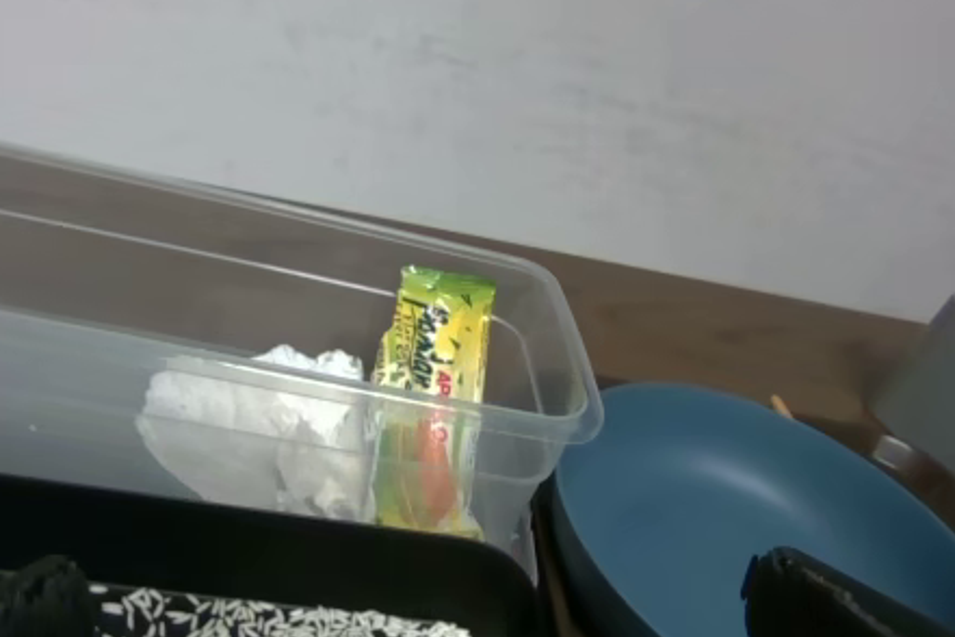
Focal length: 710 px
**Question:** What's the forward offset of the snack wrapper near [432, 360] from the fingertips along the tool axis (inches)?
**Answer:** 8.5

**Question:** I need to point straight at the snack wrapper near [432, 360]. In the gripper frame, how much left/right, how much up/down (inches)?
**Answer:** 0.3 to the right, 3.1 down

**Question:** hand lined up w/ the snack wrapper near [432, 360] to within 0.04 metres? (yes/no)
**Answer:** no

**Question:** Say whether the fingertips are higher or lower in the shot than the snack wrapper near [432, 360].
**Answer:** lower

